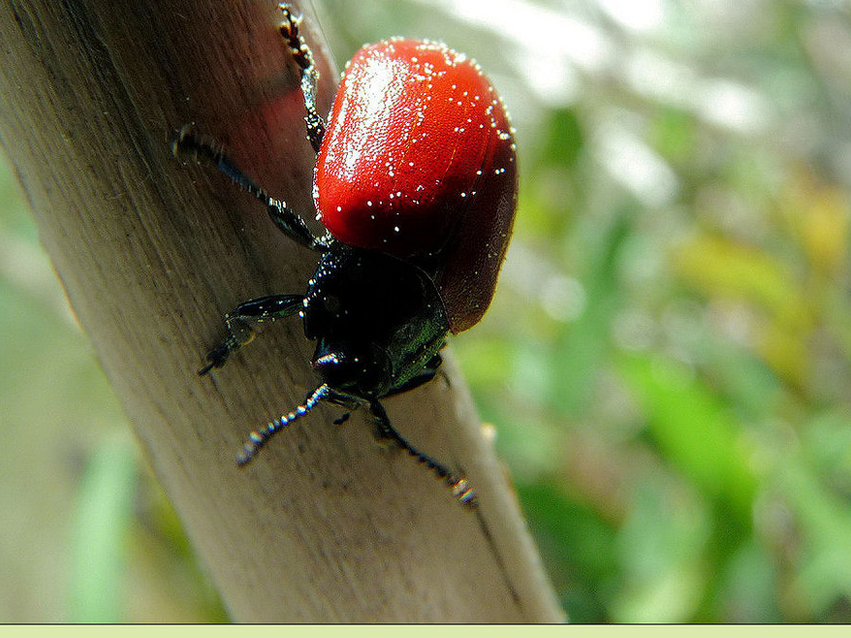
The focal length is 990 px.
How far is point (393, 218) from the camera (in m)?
0.029
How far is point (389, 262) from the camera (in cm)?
3.1
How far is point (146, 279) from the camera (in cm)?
2.0
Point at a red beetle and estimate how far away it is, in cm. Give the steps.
Pixel: (388, 226)
Edges: (341, 420), (423, 44)
Apparent size = √((423 - 341)² + (420 - 44)²) = 385 px
True size ≈ 1.1 cm
Depth = focal length · true size / apparent size = 990 · 1.1 / 385 = 2.8 cm
